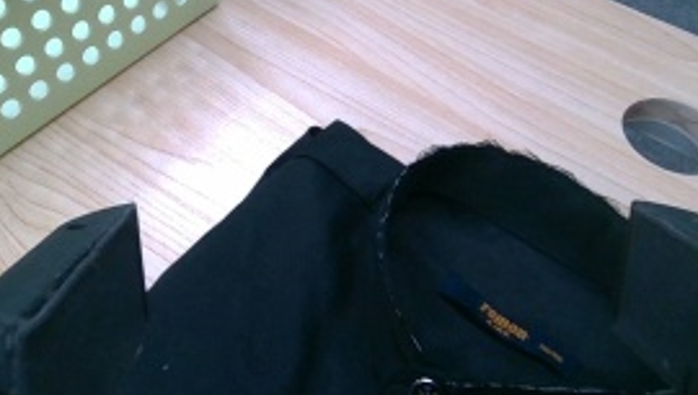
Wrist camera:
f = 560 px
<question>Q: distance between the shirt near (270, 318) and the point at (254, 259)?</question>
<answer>Just about 2.3 cm.</answer>
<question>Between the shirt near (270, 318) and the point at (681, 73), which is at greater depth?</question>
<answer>The point at (681, 73) is the farther one.</answer>
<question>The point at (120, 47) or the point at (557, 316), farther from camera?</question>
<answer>It's the point at (120, 47).</answer>
